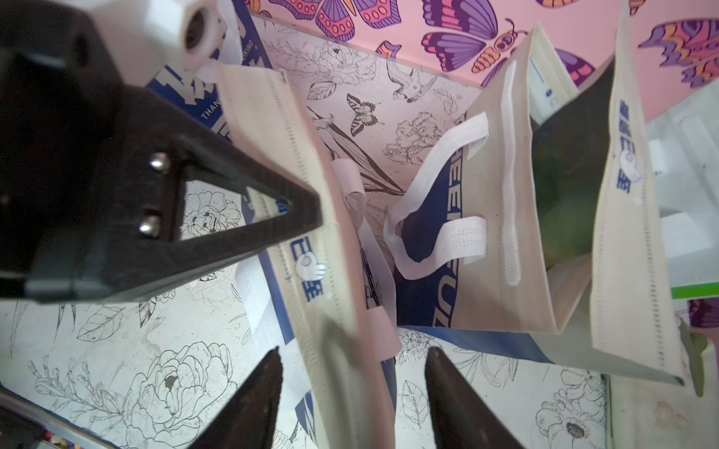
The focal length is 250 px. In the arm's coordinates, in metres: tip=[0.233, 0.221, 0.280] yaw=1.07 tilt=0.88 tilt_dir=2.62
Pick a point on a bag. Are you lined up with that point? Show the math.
Bag: at (530, 184)
Spot straight below the gripper: (353, 360)
Error right in the image ≈ 0.092 m
Error up in the image ≈ 0.078 m
Image right, in the arm's axes = (cos(yaw), sin(yaw)) = (cos(1.07), sin(1.07)) = (0.480, 0.877)
Image up, in the arm's axes = (-sin(yaw), cos(yaw)) = (-0.877, 0.480)
Move = error right · image right + error up · image up = 0.092 · (0.480, 0.877) + 0.078 · (-0.877, 0.480) = (-0.024, 0.118) m
Target = tip + move = (0.233, 0.221) + (-0.024, 0.118) = (0.209, 0.339) m
Distance to move = √((-0.024)² + 0.118²) = 0.120 m
Lined up (within 0.02 m)? 0.120 ≥ 0.02, so no
